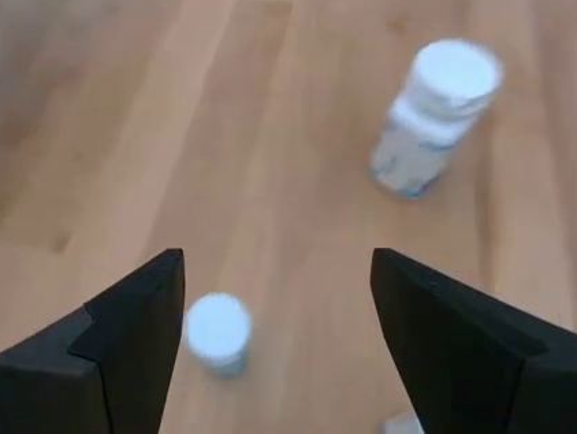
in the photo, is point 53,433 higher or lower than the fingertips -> In the photo, point 53,433 appears lower than the fingertips.
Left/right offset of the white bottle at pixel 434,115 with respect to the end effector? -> About 0.085 m right.
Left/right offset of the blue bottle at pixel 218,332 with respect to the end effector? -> About 0.017 m left.
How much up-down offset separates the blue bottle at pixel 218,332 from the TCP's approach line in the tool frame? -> Just 0.056 m down.
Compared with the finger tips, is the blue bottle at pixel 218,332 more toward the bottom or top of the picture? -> The blue bottle at pixel 218,332 is closer to the bottom edge than the finger tips.
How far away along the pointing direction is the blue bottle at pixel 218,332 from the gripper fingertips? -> About 0.048 m.
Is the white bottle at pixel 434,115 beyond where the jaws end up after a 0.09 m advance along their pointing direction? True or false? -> true
